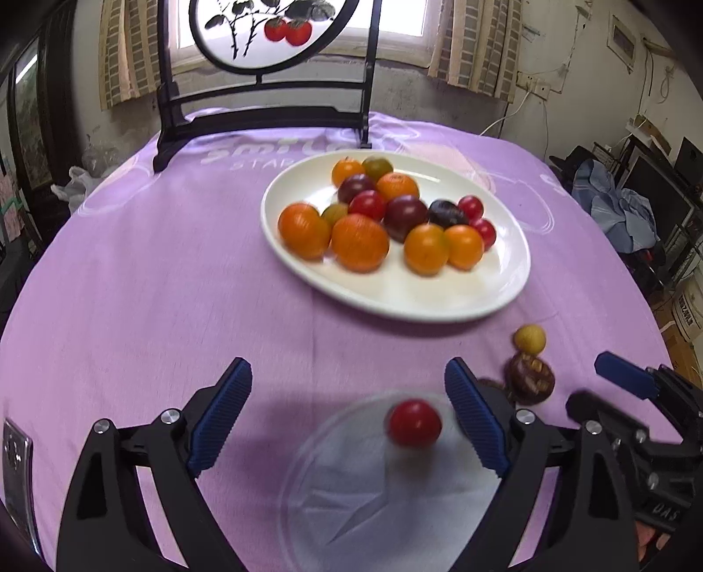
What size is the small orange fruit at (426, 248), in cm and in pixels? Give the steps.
Real span ≈ 4.1 cm
Edges: (426, 223), (426, 276)
Apparent span = 276 - 223 = 53 px
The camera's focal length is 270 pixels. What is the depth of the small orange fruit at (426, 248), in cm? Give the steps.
Distance = focal length · real span / apparent span = 270 · 4.1 / 53 = 20.9 cm
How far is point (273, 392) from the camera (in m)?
0.154
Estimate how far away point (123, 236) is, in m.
0.223
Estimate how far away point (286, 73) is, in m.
0.747
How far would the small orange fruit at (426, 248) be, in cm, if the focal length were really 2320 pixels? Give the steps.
Distance = focal length · real span / apparent span = 2320 · 4.1 / 53 = 179.5 cm
